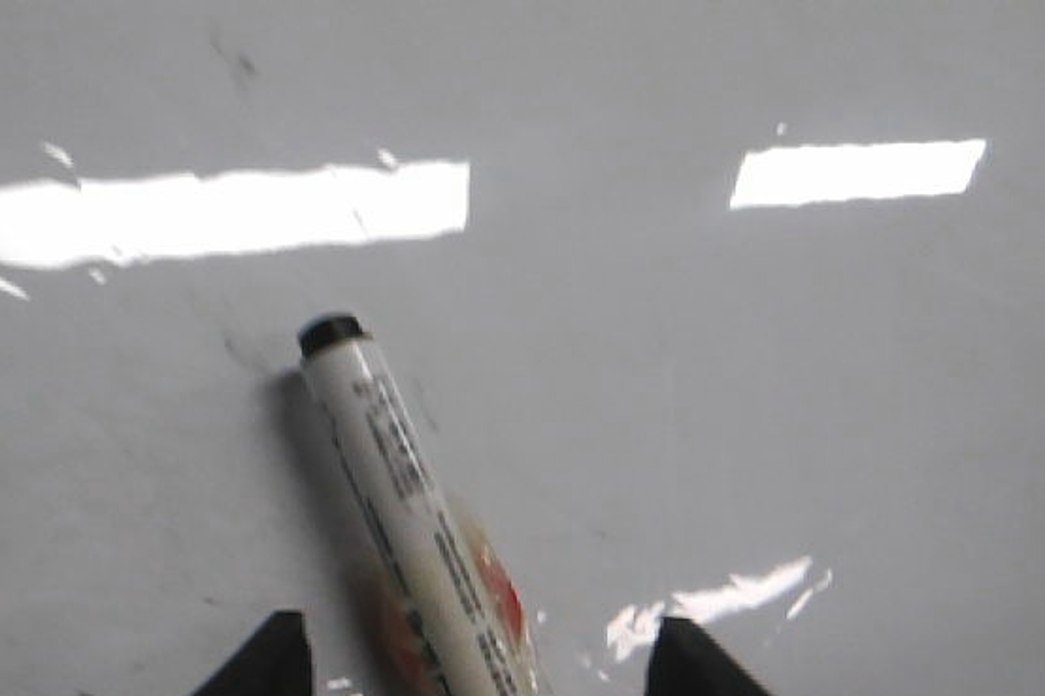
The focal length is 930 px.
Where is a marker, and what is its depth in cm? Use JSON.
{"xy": [478, 678], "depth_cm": 17.3}
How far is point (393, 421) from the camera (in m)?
0.18
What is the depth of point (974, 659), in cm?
27.1
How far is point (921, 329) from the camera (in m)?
0.29
